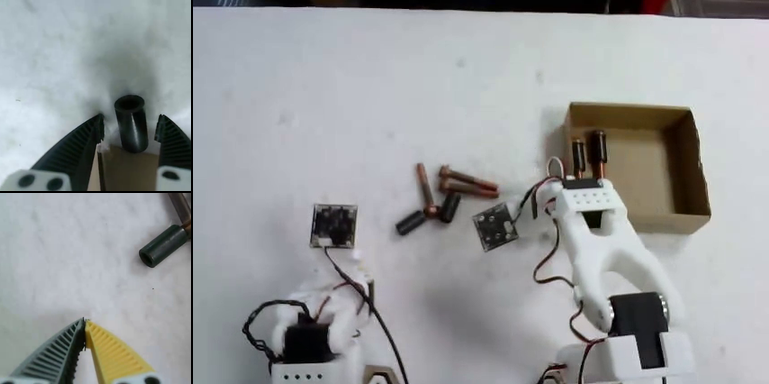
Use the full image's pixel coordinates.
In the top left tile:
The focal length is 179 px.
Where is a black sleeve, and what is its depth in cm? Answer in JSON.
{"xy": [132, 133], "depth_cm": 12.7}
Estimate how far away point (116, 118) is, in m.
0.140
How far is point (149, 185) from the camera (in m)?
0.128
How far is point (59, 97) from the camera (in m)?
0.122
